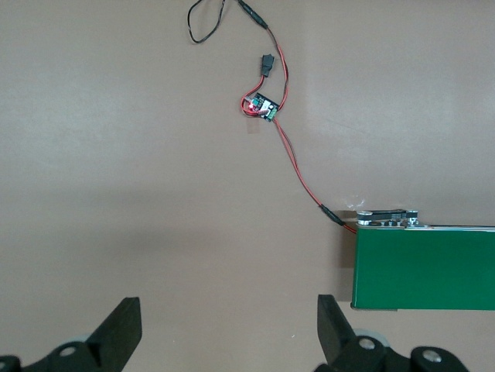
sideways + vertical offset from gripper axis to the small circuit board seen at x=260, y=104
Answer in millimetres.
29 mm right, 184 mm up
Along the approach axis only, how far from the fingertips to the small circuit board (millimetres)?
404 mm
